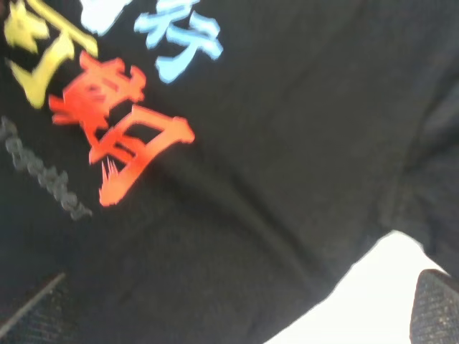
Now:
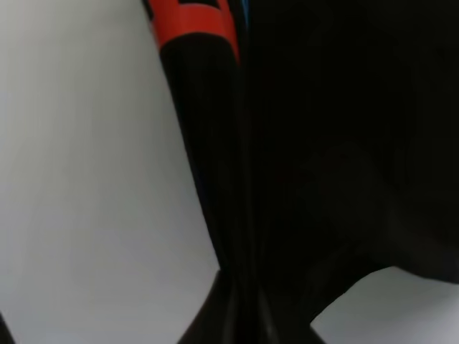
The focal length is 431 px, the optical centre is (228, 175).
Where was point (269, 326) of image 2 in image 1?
on the gripper
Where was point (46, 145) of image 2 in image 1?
out of view
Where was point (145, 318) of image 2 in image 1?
out of view
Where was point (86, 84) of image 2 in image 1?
out of view
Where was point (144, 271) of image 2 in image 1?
out of view
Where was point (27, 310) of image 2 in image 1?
out of view
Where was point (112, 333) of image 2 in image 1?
out of view
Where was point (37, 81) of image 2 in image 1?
out of view
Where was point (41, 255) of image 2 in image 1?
out of view
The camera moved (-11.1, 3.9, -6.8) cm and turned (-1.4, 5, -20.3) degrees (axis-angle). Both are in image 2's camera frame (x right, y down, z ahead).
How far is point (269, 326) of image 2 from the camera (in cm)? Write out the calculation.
Same point in image 1: it moves with the camera, so can't triangulate
Depth by eye: about 8.7 cm
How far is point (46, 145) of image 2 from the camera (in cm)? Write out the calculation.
Same point in image 1: out of view, so can't triangulate
Depth by eye: about 29.2 cm
